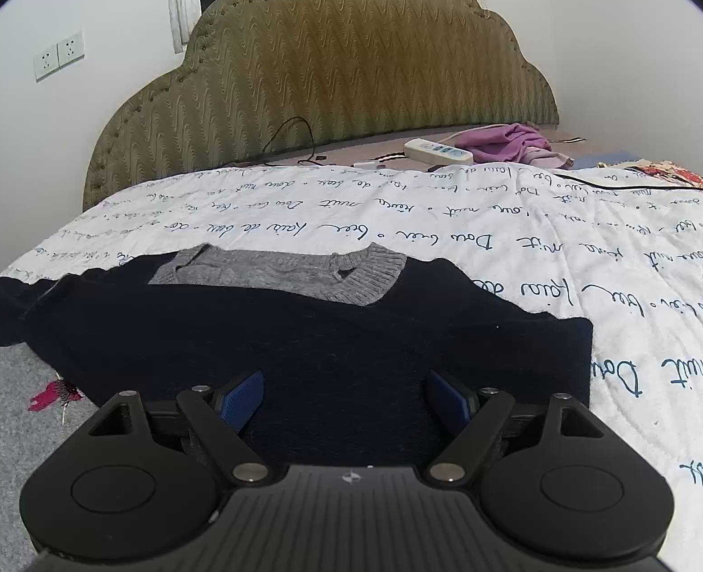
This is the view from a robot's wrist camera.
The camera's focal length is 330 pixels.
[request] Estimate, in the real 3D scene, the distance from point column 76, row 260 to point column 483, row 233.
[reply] 482 millimeters.
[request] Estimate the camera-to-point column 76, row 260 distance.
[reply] 334 millimeters.
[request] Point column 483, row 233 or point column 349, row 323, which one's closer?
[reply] Point column 349, row 323.
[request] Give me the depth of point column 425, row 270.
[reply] 209 millimeters.
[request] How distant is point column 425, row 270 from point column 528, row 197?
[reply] 196 millimeters.
